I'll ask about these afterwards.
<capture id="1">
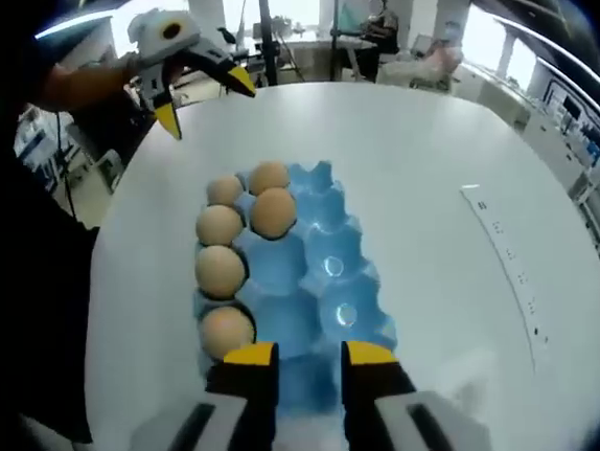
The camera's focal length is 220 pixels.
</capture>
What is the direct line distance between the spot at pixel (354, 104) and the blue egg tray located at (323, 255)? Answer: The spot at pixel (354, 104) and the blue egg tray located at (323, 255) sit about 38.0 cm from each other.
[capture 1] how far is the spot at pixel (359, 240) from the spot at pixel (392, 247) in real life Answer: From the spot at pixel (392, 247) to the spot at pixel (359, 240) it is 5.2 cm.
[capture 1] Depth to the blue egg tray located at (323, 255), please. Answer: The range from the camera to the blue egg tray located at (323, 255) is 17.9 cm.
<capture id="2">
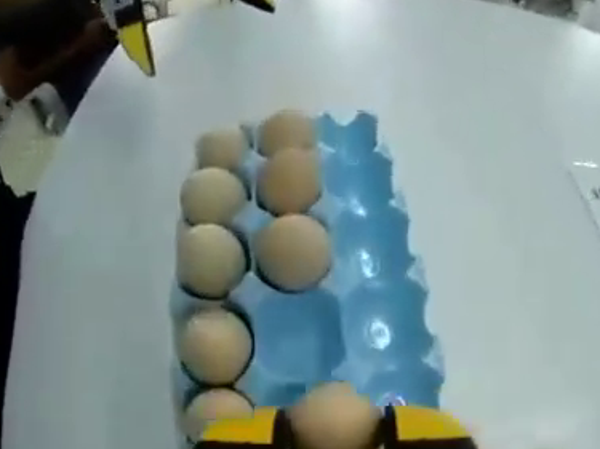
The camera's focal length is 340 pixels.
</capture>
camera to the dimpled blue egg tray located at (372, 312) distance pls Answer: The camera's distance to the dimpled blue egg tray located at (372, 312) comes out to 17.7 cm.
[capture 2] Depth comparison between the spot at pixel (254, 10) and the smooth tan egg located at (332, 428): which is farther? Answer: As for the spot at pixel (254, 10) and the smooth tan egg located at (332, 428), the farther away is the spot at pixel (254, 10).
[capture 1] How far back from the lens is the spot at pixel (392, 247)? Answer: Looking through the camera, the spot at pixel (392, 247) is about 20.7 cm away.
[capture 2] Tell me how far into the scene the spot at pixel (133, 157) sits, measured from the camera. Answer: The spot at pixel (133, 157) appears at a camera distance of 29.6 cm.
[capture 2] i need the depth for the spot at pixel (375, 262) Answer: The depth of the spot at pixel (375, 262) is 19.2 cm.
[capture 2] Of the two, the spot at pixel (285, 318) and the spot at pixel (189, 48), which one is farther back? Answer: From the camera's viewpoint, the farther of the spot at pixel (285, 318) and the spot at pixel (189, 48) is the spot at pixel (189, 48).
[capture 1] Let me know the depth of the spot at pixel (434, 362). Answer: The distance between the lens and the spot at pixel (434, 362) is 13.6 cm.
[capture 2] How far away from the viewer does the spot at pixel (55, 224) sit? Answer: By my estimate, the spot at pixel (55, 224) is 26.7 cm from the camera.
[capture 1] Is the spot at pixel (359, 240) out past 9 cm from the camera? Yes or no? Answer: Yes
